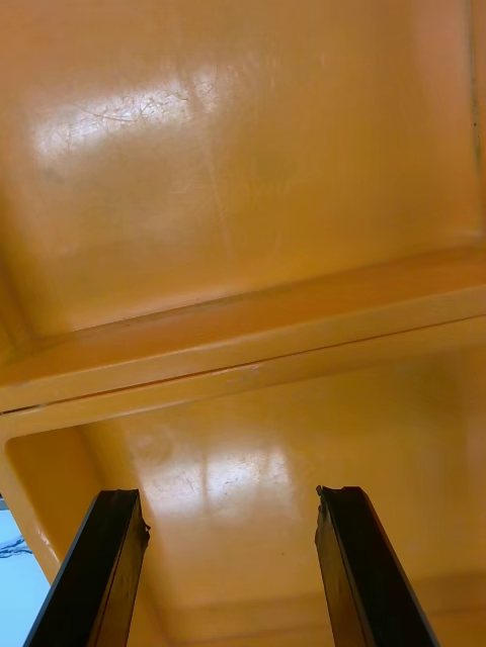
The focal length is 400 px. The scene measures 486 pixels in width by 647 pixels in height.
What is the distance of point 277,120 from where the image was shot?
0.744 ft

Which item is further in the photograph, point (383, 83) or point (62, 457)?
point (62, 457)

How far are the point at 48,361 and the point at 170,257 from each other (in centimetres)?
9.7

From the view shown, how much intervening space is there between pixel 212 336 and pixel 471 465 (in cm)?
22.3

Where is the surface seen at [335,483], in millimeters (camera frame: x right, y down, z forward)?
(77, 128, 297)

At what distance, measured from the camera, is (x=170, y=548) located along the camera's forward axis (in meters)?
0.326

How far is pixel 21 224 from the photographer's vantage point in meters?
0.253

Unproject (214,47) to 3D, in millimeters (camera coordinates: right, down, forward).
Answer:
(-11, -147, 217)

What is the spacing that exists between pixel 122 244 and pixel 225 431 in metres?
0.150

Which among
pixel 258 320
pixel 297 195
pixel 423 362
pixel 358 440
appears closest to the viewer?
pixel 258 320

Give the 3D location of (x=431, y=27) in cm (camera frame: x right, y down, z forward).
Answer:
(10.5, -15.2, 20.9)

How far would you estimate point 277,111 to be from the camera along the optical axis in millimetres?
225

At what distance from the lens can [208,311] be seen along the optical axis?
0.249 m

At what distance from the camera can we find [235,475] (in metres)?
0.300

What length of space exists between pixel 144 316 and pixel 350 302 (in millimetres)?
134

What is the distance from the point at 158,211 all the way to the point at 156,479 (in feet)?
0.659

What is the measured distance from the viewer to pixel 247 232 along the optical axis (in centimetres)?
24.7

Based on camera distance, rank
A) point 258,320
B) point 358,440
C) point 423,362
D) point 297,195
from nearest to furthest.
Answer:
point 258,320
point 297,195
point 423,362
point 358,440

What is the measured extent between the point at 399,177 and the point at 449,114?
4.1 cm

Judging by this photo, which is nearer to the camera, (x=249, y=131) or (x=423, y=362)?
(x=249, y=131)

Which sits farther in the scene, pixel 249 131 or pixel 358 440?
pixel 358 440

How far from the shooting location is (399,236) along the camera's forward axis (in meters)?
0.242

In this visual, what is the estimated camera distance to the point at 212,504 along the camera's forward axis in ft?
1.016
